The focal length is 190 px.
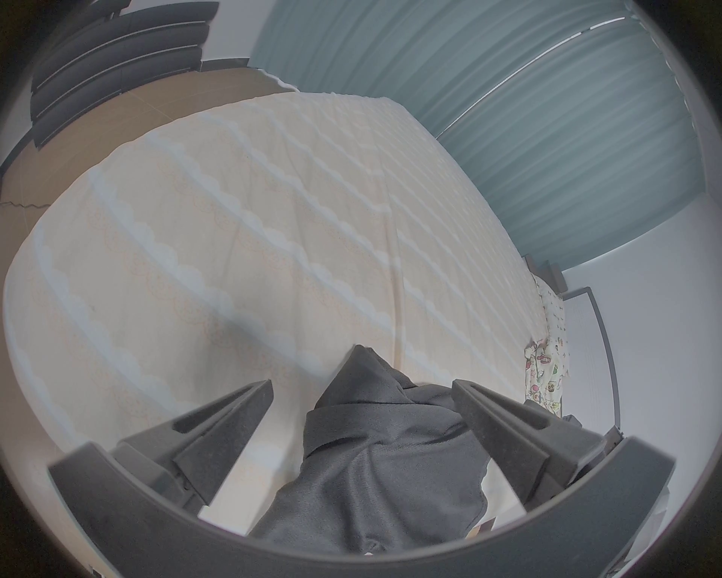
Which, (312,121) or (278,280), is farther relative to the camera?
(312,121)

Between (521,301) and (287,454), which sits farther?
(521,301)

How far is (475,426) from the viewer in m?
0.063

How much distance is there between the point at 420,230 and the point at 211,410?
346 mm

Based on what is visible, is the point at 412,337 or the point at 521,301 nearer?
the point at 412,337

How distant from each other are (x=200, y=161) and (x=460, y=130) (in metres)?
1.489

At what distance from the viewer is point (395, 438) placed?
13.4 centimetres

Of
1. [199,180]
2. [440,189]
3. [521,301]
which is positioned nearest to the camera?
[199,180]

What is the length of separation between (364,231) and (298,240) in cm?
9.1

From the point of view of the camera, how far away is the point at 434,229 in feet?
1.176

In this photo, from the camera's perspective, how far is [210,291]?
12.0cm

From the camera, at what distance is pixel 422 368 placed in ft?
0.705

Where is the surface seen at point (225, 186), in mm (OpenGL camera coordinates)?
(-128, 97, -150)

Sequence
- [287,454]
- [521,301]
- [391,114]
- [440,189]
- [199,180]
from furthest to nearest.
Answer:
[521,301] → [391,114] → [440,189] → [199,180] → [287,454]

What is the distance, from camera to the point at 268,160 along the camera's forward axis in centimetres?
19.1

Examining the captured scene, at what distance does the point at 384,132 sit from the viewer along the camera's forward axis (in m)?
0.435

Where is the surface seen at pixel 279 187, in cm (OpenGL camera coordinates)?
(-8.7, 11.0, -18.8)

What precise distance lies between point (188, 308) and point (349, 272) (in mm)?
145

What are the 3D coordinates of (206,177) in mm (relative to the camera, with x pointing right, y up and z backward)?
(-145, 105, -139)

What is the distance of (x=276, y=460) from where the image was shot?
0.103 meters

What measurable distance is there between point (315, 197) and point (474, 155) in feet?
4.761

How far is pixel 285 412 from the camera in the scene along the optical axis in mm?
122

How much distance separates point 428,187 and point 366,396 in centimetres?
47.3
